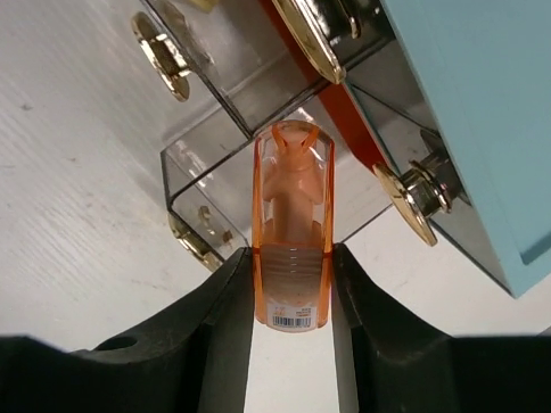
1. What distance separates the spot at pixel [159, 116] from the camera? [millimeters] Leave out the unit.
244
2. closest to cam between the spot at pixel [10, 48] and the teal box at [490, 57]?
teal box at [490, 57]
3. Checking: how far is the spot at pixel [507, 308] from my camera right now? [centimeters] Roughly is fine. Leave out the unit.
42
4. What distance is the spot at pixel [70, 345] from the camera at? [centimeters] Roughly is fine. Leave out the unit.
29
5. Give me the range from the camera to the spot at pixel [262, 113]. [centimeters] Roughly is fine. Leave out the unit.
26
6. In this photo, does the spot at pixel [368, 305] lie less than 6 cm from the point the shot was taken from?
No
